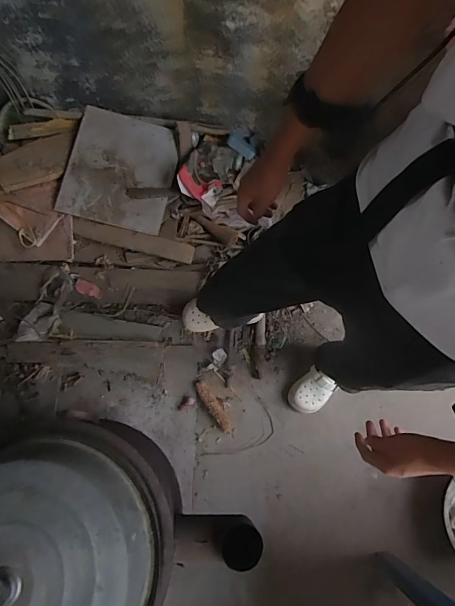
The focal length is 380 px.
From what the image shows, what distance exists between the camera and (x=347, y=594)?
117.5 cm

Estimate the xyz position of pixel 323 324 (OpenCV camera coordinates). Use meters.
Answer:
(0.348, 0.077, 1.379)

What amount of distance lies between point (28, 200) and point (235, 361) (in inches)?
36.38

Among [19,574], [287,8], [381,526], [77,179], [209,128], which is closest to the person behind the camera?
[19,574]

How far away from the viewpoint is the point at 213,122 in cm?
146.7

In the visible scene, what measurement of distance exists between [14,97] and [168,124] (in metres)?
0.547

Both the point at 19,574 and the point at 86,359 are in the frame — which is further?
the point at 86,359

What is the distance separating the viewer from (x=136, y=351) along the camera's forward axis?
1.330 meters

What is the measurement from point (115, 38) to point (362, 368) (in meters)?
1.189

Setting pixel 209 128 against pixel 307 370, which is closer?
pixel 307 370

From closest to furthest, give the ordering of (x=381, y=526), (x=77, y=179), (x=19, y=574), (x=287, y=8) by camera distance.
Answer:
(x=19, y=574) → (x=287, y=8) → (x=381, y=526) → (x=77, y=179)

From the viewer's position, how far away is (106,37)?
3.776ft

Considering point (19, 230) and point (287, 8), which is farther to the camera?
point (19, 230)

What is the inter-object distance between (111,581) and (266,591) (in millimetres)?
780

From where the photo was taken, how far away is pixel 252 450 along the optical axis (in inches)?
50.21

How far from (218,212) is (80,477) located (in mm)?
1024

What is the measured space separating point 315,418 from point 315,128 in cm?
103.9

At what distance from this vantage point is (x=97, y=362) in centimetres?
131.8

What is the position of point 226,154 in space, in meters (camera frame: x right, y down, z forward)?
(-0.003, -0.579, 1.477)

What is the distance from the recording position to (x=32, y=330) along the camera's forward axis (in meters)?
1.295

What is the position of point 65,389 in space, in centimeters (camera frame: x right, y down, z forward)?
(-55.8, 29.9, 131.1)

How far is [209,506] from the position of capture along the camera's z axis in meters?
1.206

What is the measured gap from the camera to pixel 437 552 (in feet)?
3.879
